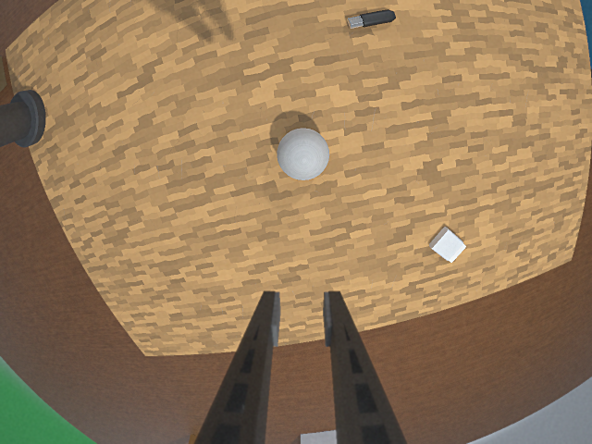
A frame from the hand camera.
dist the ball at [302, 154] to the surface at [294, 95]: 8 cm
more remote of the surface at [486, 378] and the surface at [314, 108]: the surface at [486, 378]
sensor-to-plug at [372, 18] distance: 25 cm
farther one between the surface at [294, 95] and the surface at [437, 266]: the surface at [437, 266]
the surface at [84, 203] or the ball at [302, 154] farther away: the surface at [84, 203]
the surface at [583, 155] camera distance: 32 cm
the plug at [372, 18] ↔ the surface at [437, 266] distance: 36 cm
